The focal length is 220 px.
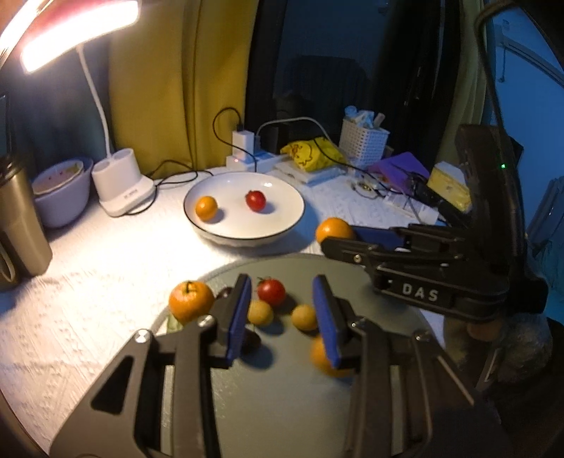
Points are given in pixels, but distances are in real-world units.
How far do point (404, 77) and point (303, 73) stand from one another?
2.155ft

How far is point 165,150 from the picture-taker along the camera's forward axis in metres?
0.37

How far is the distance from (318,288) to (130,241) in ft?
0.88

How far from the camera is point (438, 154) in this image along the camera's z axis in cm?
75.4

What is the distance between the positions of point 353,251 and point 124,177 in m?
0.37

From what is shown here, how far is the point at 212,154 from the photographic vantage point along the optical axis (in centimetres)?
42.8

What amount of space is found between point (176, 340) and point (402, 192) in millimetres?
460

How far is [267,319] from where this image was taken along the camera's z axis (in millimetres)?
182

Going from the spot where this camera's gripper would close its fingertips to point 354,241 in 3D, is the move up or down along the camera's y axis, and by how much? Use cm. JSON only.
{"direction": "up", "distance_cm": 2.4}

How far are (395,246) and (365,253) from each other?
52 mm

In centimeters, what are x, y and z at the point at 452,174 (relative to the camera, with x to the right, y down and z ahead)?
(38.4, -12.1, 36.1)

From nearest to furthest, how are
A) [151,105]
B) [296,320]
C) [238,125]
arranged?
[296,320], [151,105], [238,125]

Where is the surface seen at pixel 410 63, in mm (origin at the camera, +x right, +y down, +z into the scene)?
(618, -785, 666)

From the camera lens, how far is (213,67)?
293 mm

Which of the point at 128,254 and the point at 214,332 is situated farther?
the point at 128,254

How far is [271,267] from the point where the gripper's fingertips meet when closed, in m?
0.12

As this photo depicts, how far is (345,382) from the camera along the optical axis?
152 mm

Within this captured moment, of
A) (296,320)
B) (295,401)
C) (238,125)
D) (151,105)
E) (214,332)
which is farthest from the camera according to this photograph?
(238,125)

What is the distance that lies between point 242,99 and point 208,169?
16.7 cm

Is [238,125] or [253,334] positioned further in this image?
[238,125]

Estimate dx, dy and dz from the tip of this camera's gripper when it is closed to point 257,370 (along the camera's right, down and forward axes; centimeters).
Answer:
(-2.0, 8.8, 2.6)

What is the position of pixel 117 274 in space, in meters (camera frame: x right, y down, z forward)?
(-0.198, 0.057, 0.203)

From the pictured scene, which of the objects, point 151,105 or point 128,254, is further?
point 151,105

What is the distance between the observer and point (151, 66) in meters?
0.23

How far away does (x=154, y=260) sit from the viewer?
0.23 meters

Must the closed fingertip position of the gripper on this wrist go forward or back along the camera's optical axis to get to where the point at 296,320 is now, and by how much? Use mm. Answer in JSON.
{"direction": "forward", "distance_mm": 52}

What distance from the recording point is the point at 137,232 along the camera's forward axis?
264 millimetres
